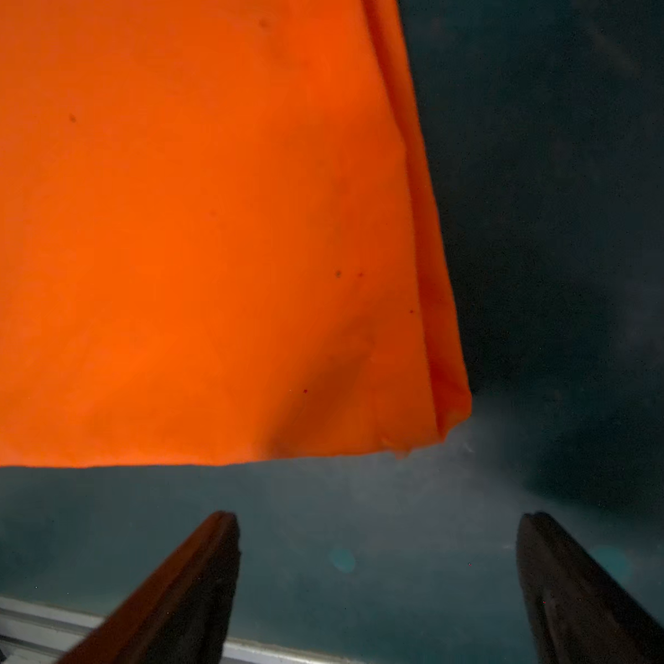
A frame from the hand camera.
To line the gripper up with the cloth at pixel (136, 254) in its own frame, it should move 6.6 centimetres to the left and 5.8 centimetres up.
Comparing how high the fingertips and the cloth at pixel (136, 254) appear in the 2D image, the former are lower.
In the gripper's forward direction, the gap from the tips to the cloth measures 4.2 centimetres.
